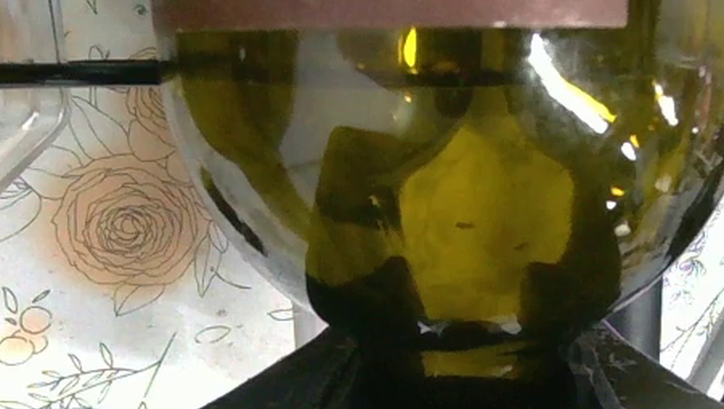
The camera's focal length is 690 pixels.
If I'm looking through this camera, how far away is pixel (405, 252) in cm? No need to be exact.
About 7 cm.
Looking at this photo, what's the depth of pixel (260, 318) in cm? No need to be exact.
About 24 cm.
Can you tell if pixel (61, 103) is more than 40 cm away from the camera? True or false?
False.
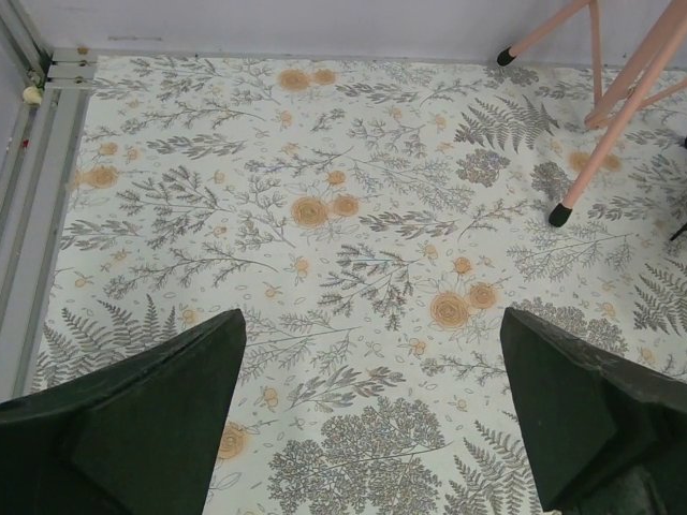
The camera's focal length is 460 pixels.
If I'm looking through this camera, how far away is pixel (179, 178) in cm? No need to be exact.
About 52 cm.
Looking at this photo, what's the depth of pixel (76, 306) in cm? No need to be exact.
About 44 cm.
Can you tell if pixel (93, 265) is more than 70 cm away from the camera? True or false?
False.
